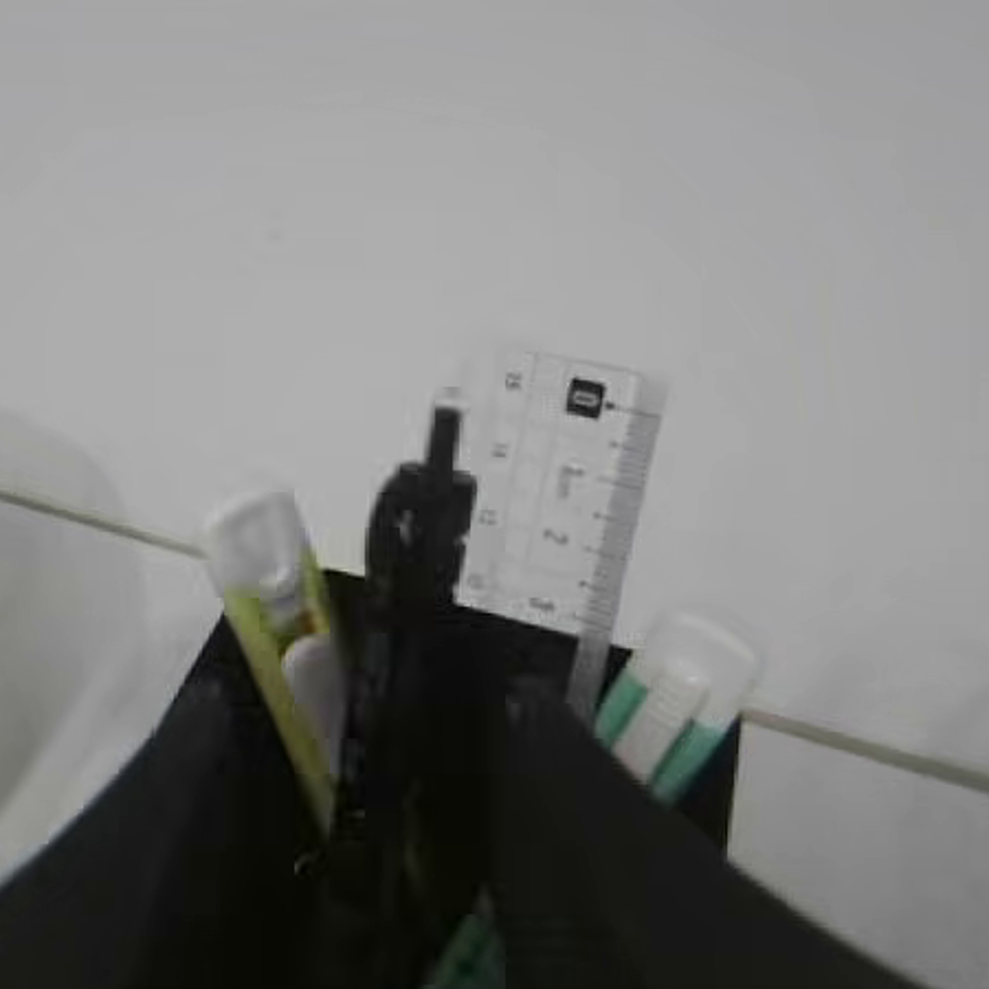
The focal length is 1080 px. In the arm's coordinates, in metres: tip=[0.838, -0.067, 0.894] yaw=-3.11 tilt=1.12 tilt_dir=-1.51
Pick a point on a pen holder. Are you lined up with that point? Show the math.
Pen holder: pixel (319, 878)
Going straight down, the gripper lands at: (371, 869)
Error right in the picture ≈ -0.008 m
Error up in the picture ≈ 0.001 m
Picture right, in the arm's axes = (cos(yaw), sin(yaw)) = (cos(-3.11), sin(-3.11)) = (-1.000, -0.032)
Picture up, in the arm's axes = (-sin(yaw), cos(yaw)) = (0.032, -1.000)
Move = error right × picture right + error up × picture up = -0.008 × (-1.000, -0.032) + 0.001 × (0.032, -1.000) = (0.008, -0.001) m
Goal = tip + move = (0.838, -0.067) + (0.008, -0.001) = (0.846, -0.068) m
Length of the move = √(0.008² + (-0.001)²) = 0.008 m
Lined up (within 0.02 m)? 0.008 < 0.02, so yes
